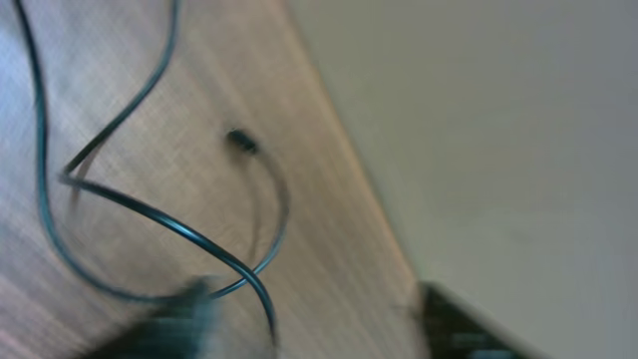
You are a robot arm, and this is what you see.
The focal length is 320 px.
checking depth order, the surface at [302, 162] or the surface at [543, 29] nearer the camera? The surface at [543, 29].
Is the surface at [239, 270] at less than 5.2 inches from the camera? No.
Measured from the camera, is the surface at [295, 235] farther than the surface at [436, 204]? No.
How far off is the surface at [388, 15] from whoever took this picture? Around 9.6 inches.
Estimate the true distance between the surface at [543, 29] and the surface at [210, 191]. Around 9.2 inches.
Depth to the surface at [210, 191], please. Around 8.6 inches.
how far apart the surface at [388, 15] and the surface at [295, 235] Around 7.3 inches.
